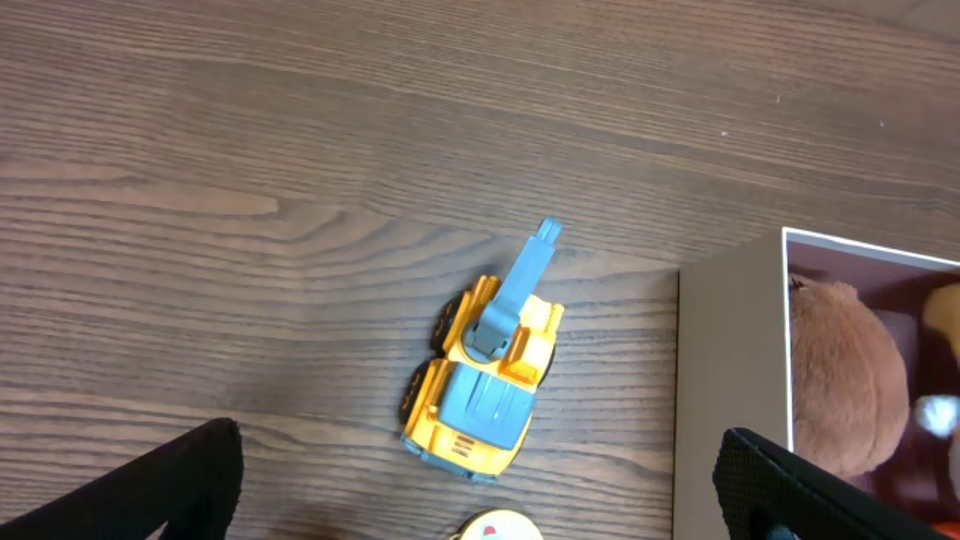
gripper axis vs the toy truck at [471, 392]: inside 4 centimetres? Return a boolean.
False
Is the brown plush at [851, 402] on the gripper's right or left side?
Right
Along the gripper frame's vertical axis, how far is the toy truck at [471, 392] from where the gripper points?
Down 7.1 centimetres
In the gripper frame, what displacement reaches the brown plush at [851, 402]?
Right 18.6 centimetres, down 9.4 centimetres, forward 11.9 centimetres
